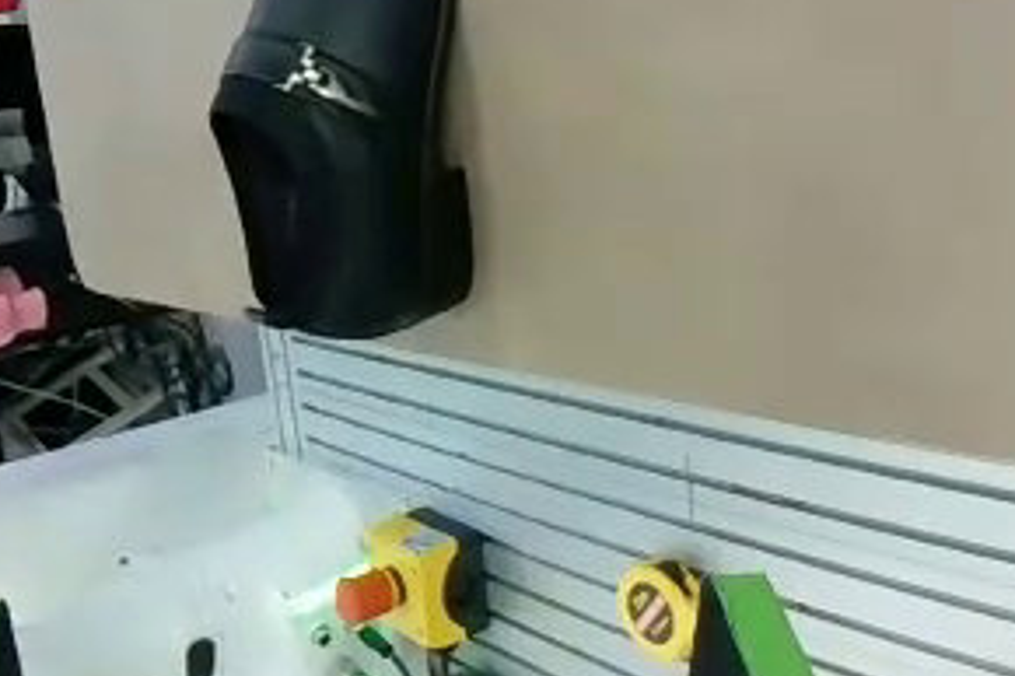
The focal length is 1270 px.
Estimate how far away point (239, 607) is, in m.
0.953
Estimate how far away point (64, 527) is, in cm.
204.4
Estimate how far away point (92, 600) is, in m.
0.945
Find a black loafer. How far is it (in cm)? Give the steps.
Position in the image: (330, 89)
Edges: (231, 56), (448, 42)
Apparent span = √((448 - 231)² + (56 - 42)²) = 217 px
Real span ≈ 9.9 cm
Distance = focal length × real span / apparent span = 1270 × 9.9 / 217 = 57.9 cm
